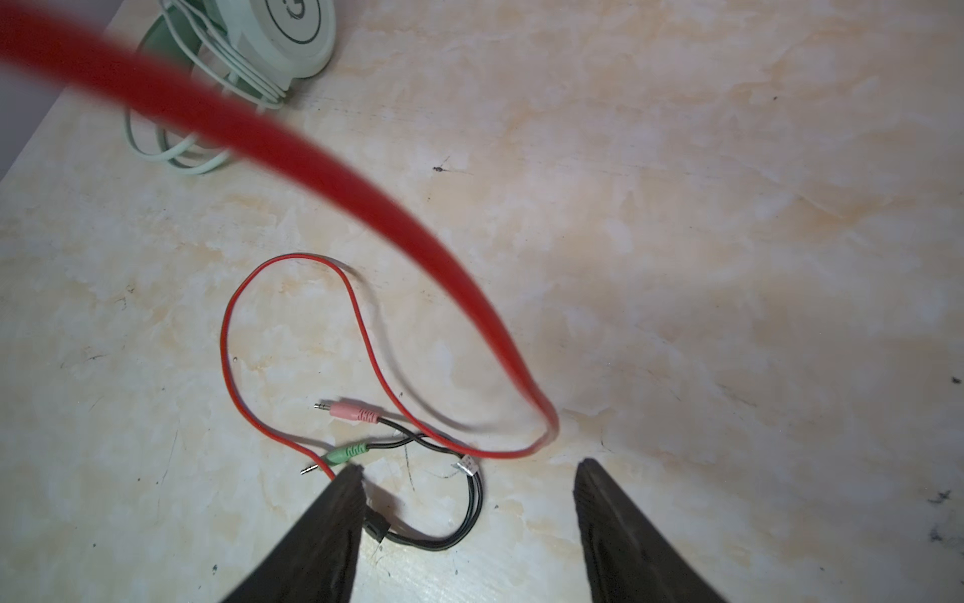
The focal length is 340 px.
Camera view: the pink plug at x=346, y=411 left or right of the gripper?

left

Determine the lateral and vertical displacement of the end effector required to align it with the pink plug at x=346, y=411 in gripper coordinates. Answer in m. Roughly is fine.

left by 0.08, down by 0.08

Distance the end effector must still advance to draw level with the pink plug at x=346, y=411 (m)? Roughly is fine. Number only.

0.10

